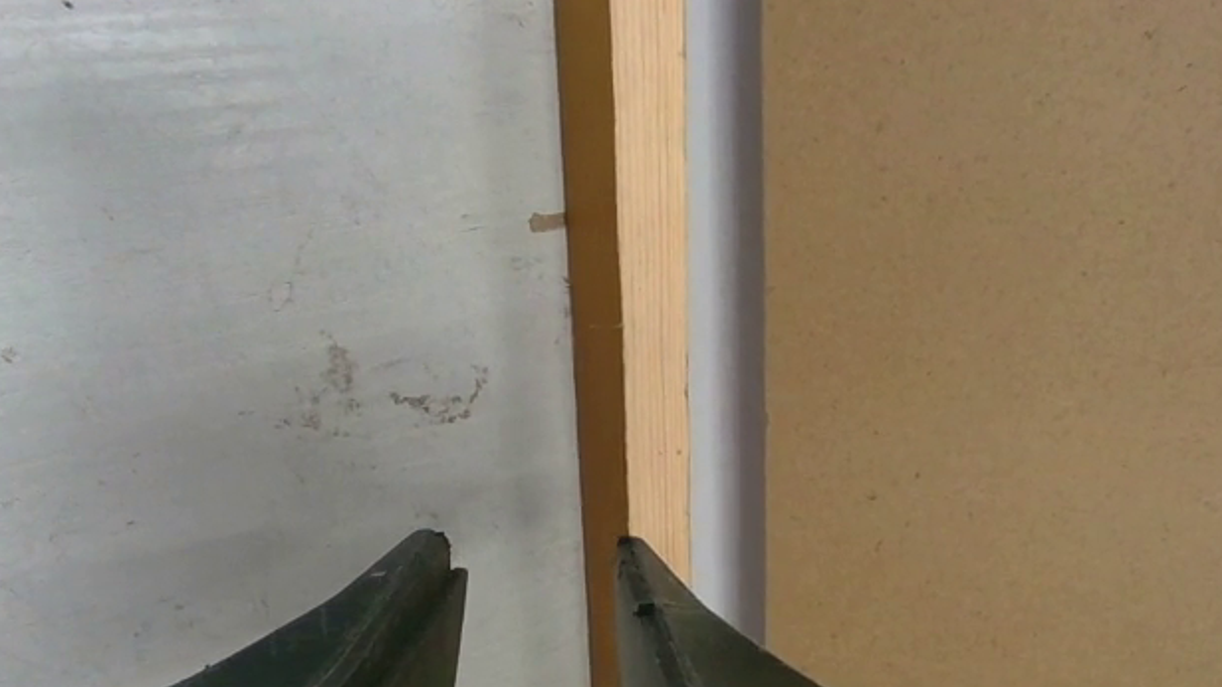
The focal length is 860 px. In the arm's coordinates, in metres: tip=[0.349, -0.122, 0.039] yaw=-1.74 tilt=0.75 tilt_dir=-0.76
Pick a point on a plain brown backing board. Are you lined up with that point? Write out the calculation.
Plain brown backing board: pixel (1088, 149)
Spot straight below the gripper: (467, 498)
Offset right in the image ≈ 0.152 m
Offset up in the image ≈ 0.072 m
Image right, in the arm's axes = (cos(yaw), sin(yaw)) = (cos(-1.74), sin(-1.74)) = (-0.168, -0.986)
Image up, in the arm's axes = (-sin(yaw), cos(yaw)) = (0.986, -0.168)
Move = offset right × image right + offset up × image up = 0.152 × (-0.168, -0.986) + 0.072 × (0.986, -0.168) = (0.045, -0.162) m
Goal = tip + move = (0.349, -0.122) + (0.045, -0.162) = (0.394, -0.284) m
Distance to move = √(0.045² + (-0.162)²) = 0.168 m
Lined up (within 0.02 m)? 0.168 ≥ 0.02, so no
